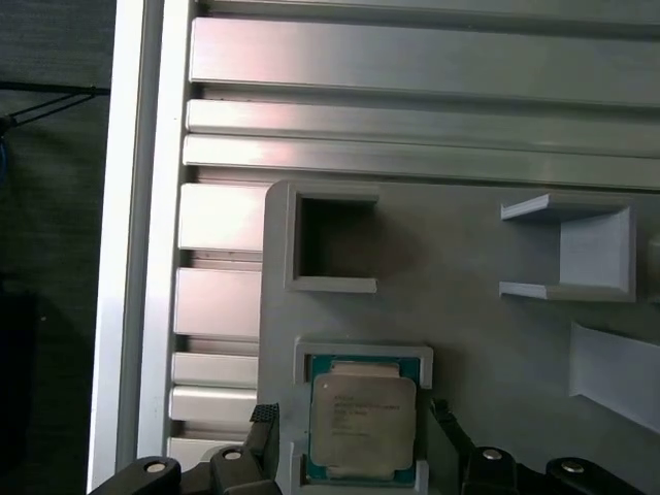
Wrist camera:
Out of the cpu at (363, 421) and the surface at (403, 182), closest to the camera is the cpu at (363, 421).
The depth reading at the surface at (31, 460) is 1.03 m.
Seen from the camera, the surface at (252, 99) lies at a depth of 0.20 m.
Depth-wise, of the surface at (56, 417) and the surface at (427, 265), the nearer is the surface at (427, 265).
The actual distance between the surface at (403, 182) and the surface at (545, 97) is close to 0.08 m.
